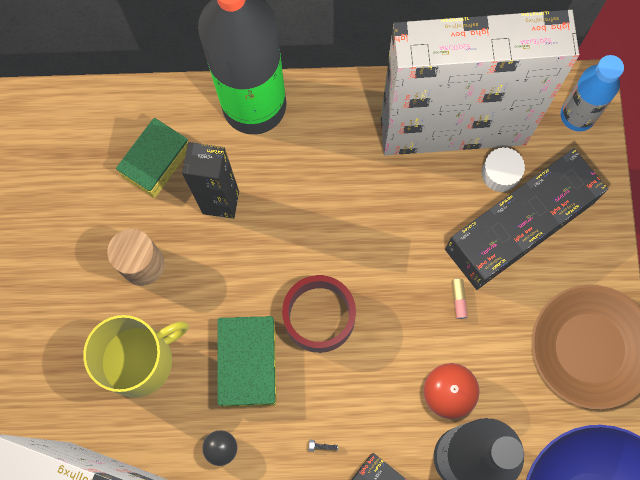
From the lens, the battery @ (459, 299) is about 1204 mm away.
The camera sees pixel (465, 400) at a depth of 1130 mm.
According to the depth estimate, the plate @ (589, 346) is 1198 mm from the camera.
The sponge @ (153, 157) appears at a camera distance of 1231 mm.
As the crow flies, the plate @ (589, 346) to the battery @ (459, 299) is 174 mm.
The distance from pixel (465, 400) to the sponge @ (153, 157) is 503 mm.
